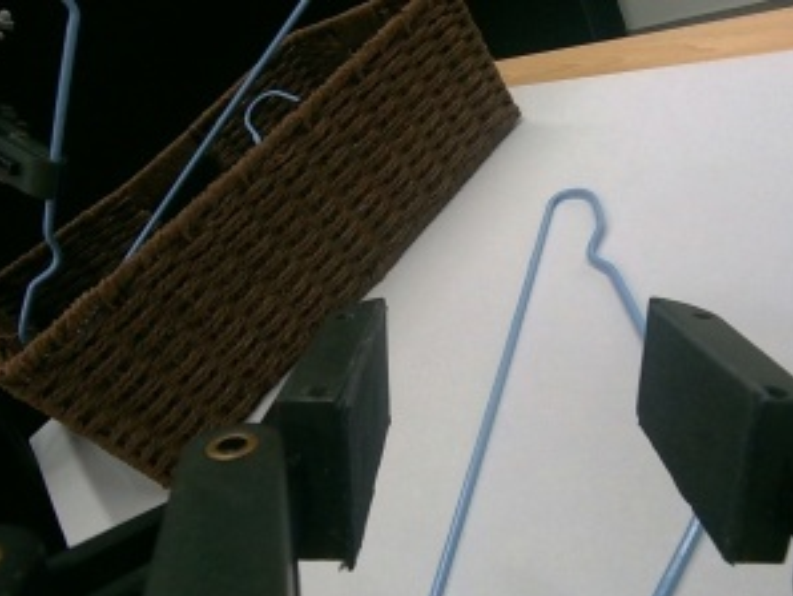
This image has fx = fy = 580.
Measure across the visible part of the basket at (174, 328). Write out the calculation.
Real span ≈ 36.6 cm
Edges: (40, 412), (486, 53)
Apparent span = √((486 − 40)² + (412 − 53)²) = 573 px
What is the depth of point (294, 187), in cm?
35.7
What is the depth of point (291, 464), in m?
0.07
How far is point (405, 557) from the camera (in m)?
0.24
